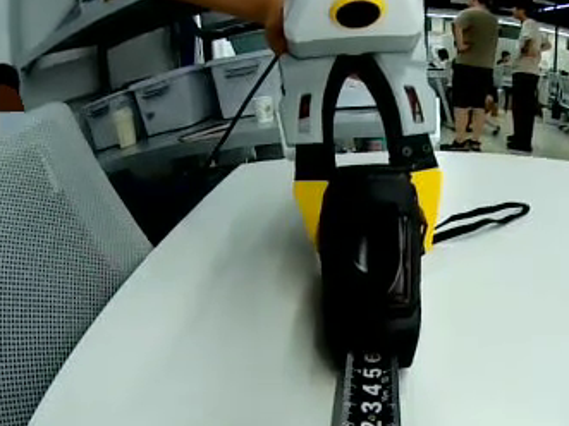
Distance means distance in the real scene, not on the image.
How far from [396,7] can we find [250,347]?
202 millimetres

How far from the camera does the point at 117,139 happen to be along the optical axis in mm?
1423

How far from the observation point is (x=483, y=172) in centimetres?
39.7

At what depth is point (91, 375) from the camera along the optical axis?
0.20 meters

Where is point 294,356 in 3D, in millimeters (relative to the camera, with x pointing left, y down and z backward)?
(-4, 75, -181)

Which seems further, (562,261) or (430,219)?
(562,261)

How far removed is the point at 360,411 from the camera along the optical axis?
0.12 m

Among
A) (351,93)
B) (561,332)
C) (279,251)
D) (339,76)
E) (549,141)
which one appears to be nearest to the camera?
(561,332)

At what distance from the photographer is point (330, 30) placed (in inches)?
6.94

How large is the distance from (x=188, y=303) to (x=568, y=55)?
6247mm

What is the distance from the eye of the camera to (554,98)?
3.83 m

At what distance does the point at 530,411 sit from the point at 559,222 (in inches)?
8.90

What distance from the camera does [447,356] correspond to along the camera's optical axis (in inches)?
6.25

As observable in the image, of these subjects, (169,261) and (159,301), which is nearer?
(159,301)

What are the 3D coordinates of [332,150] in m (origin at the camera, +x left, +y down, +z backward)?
(-0.026, -0.036, -0.205)

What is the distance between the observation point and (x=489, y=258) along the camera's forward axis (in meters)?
0.23

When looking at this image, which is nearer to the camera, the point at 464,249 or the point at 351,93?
the point at 464,249

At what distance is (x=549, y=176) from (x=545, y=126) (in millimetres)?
4851

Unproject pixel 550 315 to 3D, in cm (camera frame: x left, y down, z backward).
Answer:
(-15.6, 5.5, -16.6)

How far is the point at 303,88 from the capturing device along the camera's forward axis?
0.21 metres

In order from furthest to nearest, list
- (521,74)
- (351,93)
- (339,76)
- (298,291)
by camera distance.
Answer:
(521,74), (351,93), (298,291), (339,76)

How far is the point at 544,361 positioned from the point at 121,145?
1.52 m

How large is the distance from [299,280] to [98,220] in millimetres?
207
